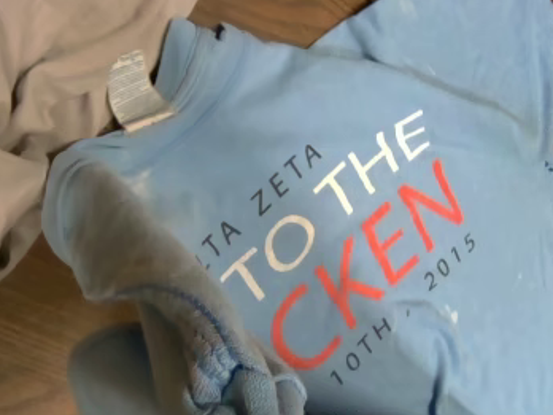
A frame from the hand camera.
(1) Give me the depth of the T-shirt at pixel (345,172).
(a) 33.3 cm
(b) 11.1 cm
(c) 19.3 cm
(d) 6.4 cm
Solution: (a)
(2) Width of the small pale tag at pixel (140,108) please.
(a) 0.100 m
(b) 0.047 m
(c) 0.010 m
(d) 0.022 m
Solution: (d)
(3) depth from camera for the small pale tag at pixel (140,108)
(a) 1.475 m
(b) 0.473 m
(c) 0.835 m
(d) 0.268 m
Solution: (d)
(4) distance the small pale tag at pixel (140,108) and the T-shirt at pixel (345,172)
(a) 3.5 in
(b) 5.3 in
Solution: (b)
